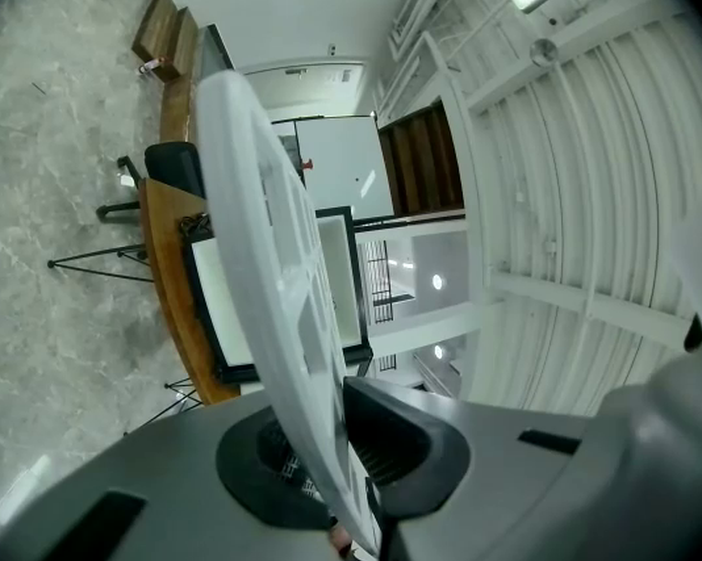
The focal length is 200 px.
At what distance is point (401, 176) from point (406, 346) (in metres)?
1.909

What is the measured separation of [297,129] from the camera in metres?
1.675

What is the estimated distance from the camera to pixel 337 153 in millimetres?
1784

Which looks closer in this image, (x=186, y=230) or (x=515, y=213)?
(x=186, y=230)

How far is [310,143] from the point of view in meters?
1.722

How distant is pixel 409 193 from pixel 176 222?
2318mm

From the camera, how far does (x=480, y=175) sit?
1478 millimetres

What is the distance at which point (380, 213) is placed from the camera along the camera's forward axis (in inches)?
77.10

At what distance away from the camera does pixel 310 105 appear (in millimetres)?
2699

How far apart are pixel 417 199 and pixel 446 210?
396 mm

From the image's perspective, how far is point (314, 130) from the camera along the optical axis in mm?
1709

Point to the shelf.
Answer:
(276, 288)

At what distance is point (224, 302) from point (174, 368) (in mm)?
1088

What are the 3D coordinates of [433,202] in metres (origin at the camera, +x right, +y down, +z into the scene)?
(0.937, -0.880, 2.112)

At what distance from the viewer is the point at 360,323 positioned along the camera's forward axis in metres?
0.561

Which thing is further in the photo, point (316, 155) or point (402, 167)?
point (402, 167)

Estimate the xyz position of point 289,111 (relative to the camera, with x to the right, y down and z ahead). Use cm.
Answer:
(-97.4, -287.2, 266.4)
